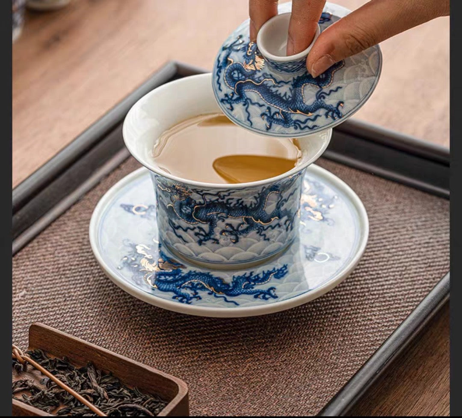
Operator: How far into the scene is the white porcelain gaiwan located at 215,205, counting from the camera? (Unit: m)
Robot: 0.487 m
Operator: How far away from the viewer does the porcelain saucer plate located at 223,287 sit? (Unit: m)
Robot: 0.500 m
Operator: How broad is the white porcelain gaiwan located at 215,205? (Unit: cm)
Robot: 8.7 cm
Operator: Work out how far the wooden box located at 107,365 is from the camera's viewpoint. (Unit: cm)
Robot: 45.9 cm
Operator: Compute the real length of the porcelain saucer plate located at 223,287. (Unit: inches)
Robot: 4.6 in
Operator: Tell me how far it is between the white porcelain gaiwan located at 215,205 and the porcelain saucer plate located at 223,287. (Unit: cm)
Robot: 3.7 cm
